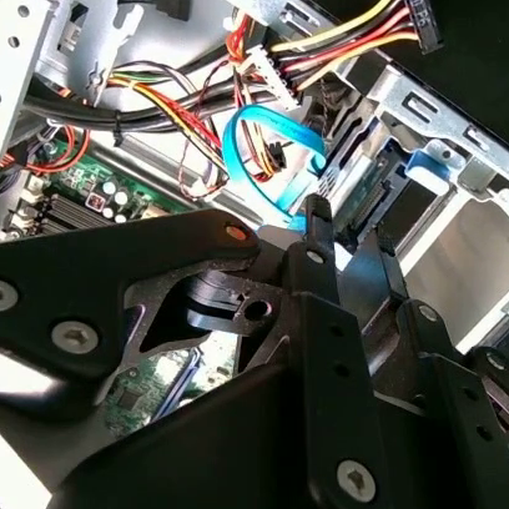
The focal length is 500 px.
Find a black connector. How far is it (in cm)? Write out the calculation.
Location: (174, 3)
Edge pixels: (156, 1), (190, 8)
Size in pixels = √((190 − 156)² + (8 − 1)²) = 35 px
True size ≈ 2.0 cm
Depth = focal length × true size ÷ size in pixels = 500 × 2.0 ÷ 35 = 28.6 cm
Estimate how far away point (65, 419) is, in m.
0.068
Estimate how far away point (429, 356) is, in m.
0.103
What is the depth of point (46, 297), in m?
0.072
